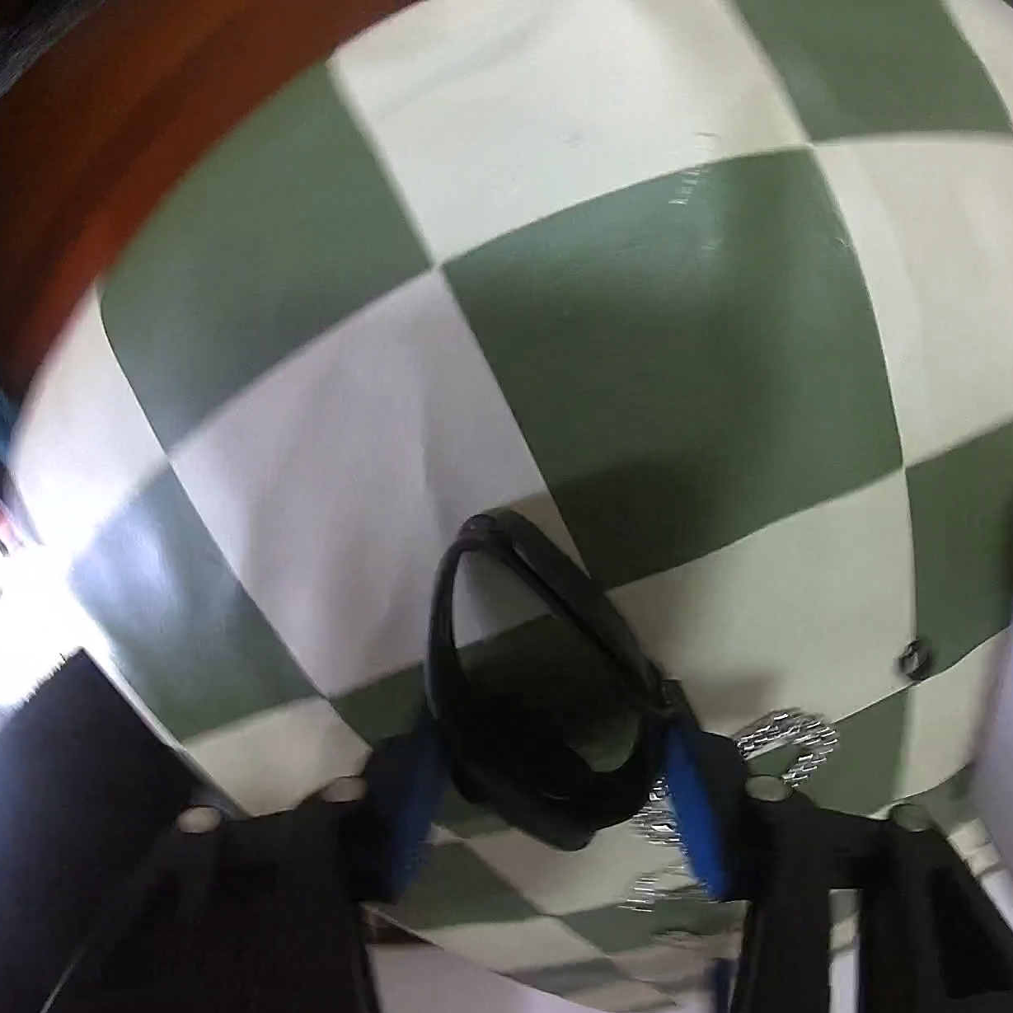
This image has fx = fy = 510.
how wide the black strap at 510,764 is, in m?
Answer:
0.05 m
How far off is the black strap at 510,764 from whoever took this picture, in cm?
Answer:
11 cm
